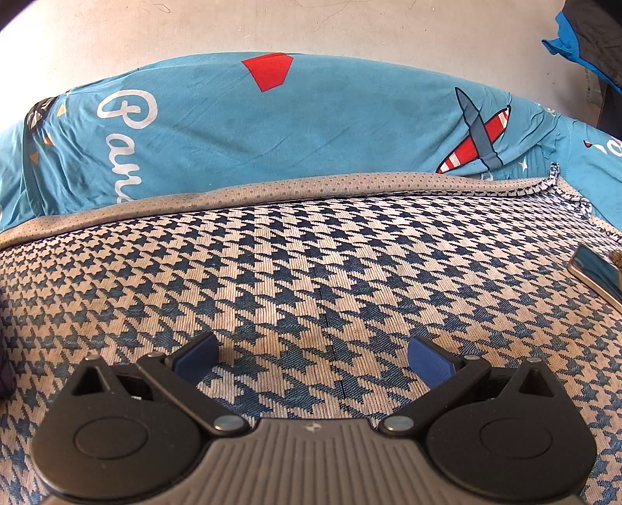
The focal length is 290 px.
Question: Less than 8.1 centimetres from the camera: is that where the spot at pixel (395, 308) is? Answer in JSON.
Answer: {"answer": false}

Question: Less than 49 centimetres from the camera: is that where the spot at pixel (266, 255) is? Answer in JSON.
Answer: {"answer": true}

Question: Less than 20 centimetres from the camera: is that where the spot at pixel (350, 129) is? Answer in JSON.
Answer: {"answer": false}

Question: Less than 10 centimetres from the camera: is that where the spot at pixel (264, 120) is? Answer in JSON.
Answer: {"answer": false}

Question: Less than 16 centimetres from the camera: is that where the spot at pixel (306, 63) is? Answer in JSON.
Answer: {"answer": false}

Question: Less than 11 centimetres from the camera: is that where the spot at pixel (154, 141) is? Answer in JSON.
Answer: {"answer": false}

